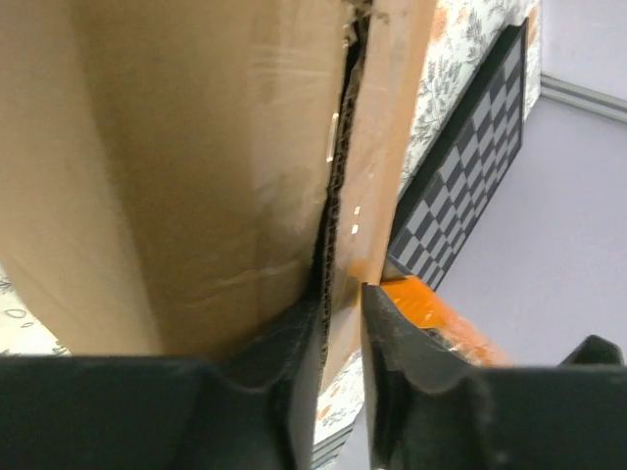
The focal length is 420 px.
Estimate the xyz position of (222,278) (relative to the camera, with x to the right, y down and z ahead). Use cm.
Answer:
(-1.9, 0.9, 9.3)

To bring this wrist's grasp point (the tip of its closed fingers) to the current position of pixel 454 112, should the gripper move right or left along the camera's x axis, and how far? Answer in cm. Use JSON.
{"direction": "right", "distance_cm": 14.6}

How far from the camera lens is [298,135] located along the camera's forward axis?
86mm

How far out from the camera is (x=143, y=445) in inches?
1.24

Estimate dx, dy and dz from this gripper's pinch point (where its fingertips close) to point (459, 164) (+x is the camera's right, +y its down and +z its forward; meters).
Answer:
(0.167, -0.105, 0.350)

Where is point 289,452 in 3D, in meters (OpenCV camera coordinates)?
(-0.003, 0.032, 0.062)

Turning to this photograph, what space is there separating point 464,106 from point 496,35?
88 mm

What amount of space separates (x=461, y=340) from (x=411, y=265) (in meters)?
0.375

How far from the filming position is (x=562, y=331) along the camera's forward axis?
671mm

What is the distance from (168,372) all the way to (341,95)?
7.2cm

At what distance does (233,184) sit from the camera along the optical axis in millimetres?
83

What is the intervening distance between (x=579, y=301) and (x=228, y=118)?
0.763 m

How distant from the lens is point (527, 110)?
2.370 feet

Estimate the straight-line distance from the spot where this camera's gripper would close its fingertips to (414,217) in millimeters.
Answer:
334

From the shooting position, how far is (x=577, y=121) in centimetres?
71.3

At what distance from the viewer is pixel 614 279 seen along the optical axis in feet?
2.128

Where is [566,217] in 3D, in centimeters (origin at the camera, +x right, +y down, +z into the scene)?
(44.3, -3.0, 69.6)

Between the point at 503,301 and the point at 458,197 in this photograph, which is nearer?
the point at 458,197

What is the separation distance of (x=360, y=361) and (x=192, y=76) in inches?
24.60

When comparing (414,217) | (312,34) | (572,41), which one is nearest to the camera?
(312,34)

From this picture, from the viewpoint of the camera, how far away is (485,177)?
618 mm

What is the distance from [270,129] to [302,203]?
0.069ft

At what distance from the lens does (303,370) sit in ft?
0.245

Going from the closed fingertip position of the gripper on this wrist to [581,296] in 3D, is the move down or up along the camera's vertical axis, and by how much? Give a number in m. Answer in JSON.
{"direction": "down", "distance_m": 0.083}

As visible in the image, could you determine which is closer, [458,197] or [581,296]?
[458,197]

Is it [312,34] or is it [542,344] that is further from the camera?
[542,344]

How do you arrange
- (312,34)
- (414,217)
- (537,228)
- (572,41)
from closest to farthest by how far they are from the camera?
(312,34) → (414,217) → (572,41) → (537,228)
